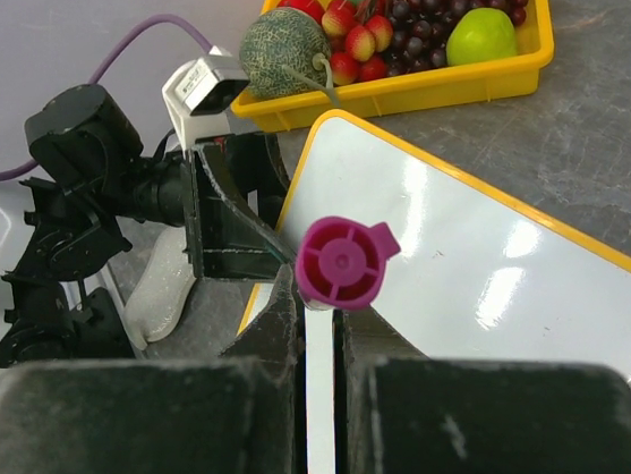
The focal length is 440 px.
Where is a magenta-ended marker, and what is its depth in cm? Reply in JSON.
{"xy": [343, 254], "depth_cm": 7.9}
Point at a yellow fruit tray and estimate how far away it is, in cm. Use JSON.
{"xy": [512, 76], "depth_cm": 45.5}
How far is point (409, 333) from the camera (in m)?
0.279
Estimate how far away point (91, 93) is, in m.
0.324
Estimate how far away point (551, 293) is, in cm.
22.2
